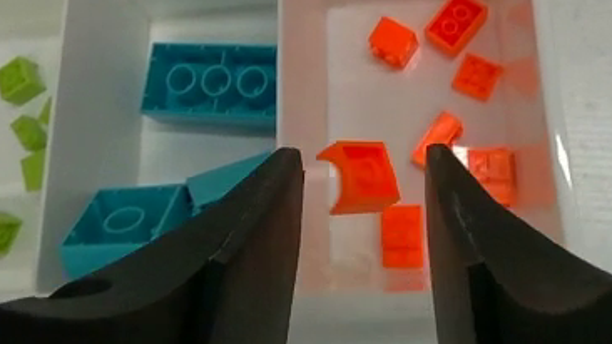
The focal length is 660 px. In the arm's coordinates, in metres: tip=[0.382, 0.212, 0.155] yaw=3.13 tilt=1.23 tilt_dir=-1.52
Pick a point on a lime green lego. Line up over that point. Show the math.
Lime green lego: at (20, 86)
Spot straight below the gripper: (434, 228)
Gap right in the image ~ -0.188 m
Gap up in the image ~ 0.069 m
Image right, in the arm's axes = (cos(yaw), sin(yaw)) = (cos(3.13), sin(3.13)) = (-1.000, 0.012)
Image up, in the arm's axes = (-sin(yaw), cos(yaw)) = (-0.012, -1.000)
Move = gap right * image right + gap up * image up = -0.188 * (-1.000, 0.012) + 0.069 * (-0.012, -1.000) = (0.187, -0.071) m
Target = tip + move = (0.382, 0.212) + (0.187, -0.071) = (0.569, 0.141) m
Length of the move = sqrt(0.187**2 + (-0.071)**2) = 0.200 m
Lined up to begin with (within 0.02 m)? 0.200 >= 0.02, so no
